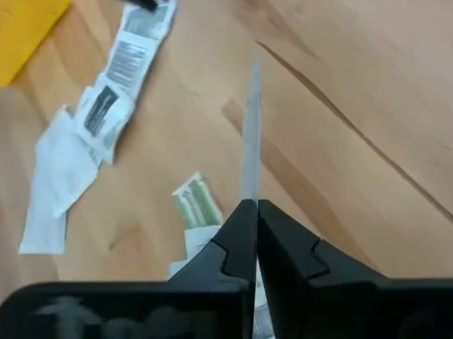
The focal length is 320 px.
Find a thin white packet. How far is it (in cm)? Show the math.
Pixel: (105, 112)
Opposite edges: (89, 146), (121, 92)
Size in pixels = √((121 − 89)² + (146 − 92)²) = 63 px
True size ≈ 4.9 cm
Depth = focal length × true size / size in pixels = 320 × 4.9 / 63 = 24.9 cm
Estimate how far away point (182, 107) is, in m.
0.20
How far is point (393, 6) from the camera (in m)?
0.15
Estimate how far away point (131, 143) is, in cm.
22.3
